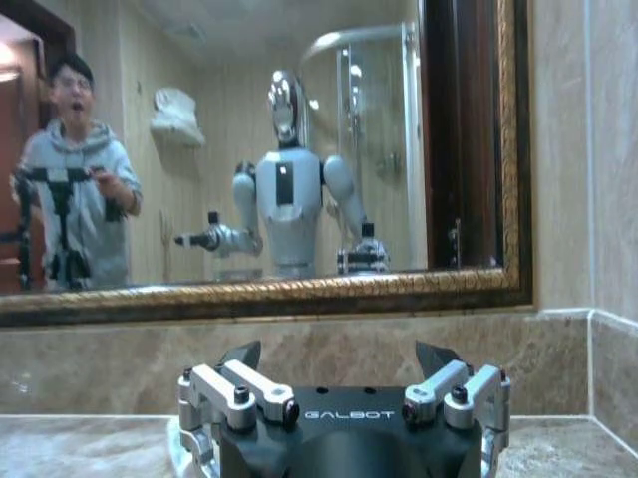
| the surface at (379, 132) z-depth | 2.32 m. |
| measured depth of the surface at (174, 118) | 2.56 m. |
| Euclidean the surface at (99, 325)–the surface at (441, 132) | 1.44 m. |
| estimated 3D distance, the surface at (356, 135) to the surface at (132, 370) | 2.00 m. |
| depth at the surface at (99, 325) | 0.59 m. |
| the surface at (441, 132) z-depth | 1.53 m. |
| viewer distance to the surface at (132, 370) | 0.58 m. |
